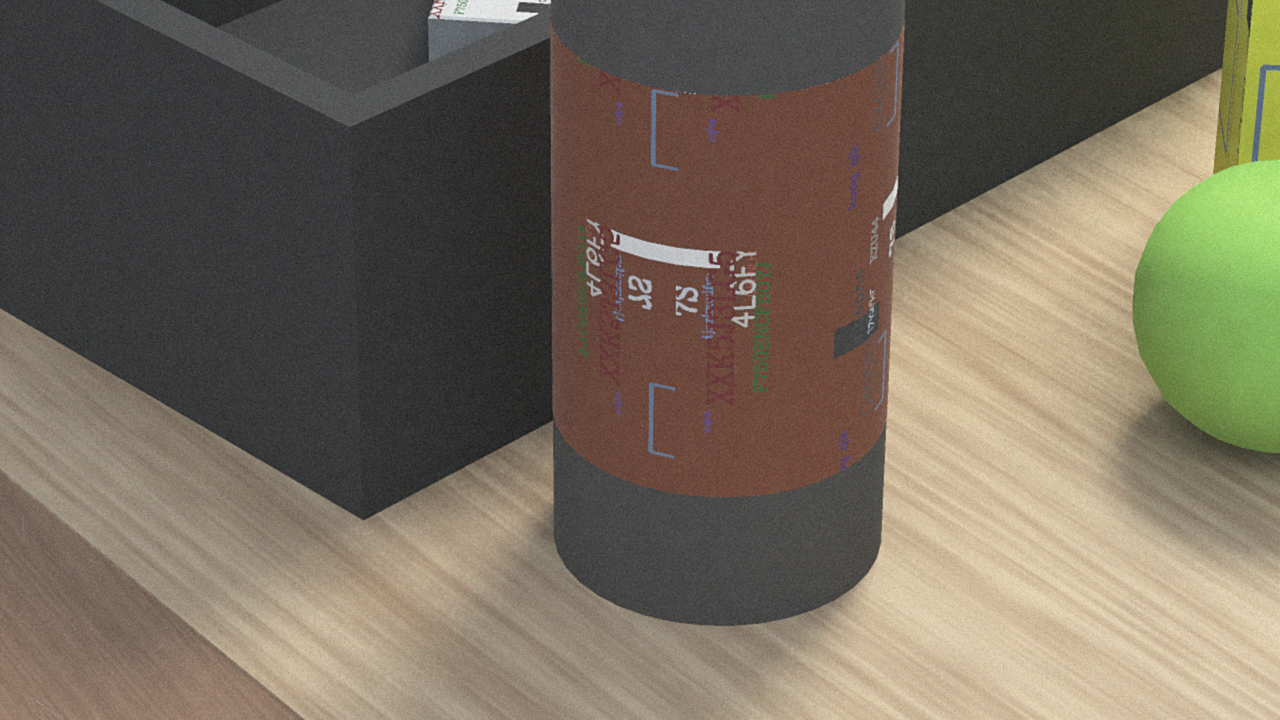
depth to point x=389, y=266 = 1072 mm
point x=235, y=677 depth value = 1043 mm
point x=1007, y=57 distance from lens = 1241 mm
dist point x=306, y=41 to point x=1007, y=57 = 241 mm
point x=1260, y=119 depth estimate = 1189 mm
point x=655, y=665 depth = 1047 mm
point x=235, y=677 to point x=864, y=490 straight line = 170 mm
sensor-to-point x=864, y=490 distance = 1065 mm
